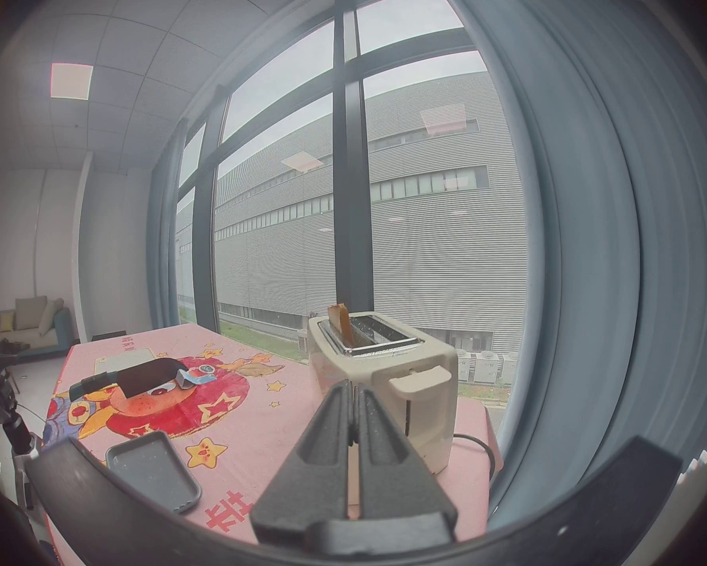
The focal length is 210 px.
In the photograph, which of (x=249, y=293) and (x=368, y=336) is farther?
(x=249, y=293)

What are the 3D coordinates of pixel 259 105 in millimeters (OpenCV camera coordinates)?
(-709, -1322, 1151)

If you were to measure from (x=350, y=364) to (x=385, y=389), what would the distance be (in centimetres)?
3.5

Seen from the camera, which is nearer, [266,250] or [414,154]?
[414,154]

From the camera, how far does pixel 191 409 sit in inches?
10.81

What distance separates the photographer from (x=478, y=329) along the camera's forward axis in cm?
59.8

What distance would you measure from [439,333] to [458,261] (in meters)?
0.25

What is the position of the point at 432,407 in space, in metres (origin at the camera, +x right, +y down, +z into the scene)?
(0.073, 0.115, 0.165)

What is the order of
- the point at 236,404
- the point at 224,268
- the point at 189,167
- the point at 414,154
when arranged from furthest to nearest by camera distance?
the point at 189,167 > the point at 224,268 > the point at 414,154 > the point at 236,404

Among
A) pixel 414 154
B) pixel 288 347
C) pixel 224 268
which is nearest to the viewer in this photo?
pixel 414 154

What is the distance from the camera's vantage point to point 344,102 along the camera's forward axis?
65.8 centimetres

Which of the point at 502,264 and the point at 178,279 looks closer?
the point at 502,264

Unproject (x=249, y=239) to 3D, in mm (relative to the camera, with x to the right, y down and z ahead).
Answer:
(-657, -276, 1206)

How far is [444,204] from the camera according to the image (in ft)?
2.02

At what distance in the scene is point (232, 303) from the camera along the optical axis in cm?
138.5

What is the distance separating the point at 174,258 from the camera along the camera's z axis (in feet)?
5.71

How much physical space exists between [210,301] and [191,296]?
432 mm

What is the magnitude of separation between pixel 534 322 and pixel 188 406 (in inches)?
28.18

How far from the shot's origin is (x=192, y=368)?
427 millimetres

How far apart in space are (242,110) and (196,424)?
2.11m

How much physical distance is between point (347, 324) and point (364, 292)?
51.6 cm

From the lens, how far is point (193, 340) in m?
0.62

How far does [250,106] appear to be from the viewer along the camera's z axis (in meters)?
1.22
